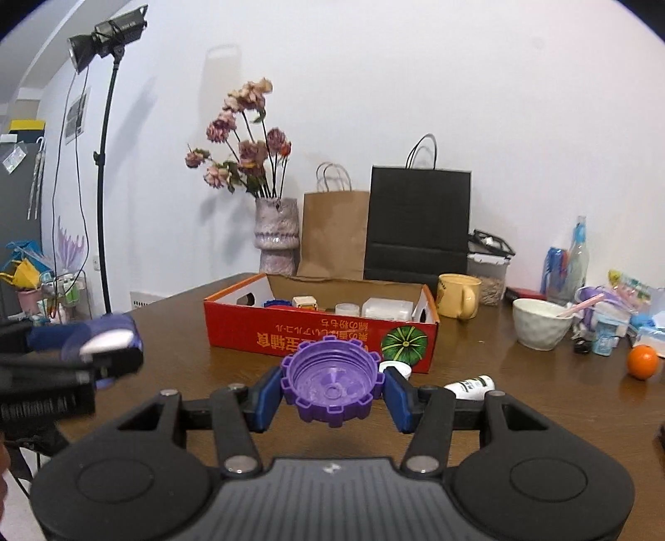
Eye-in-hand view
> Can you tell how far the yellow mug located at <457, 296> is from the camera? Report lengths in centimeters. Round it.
59 cm.
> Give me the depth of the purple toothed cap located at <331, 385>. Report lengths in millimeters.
145 mm.
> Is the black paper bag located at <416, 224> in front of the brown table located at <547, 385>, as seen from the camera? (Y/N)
N.
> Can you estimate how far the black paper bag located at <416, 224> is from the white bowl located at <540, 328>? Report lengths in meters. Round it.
0.39 m.
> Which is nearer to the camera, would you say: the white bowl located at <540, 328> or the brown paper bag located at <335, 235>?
The white bowl.
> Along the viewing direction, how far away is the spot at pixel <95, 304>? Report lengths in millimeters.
1487 mm.
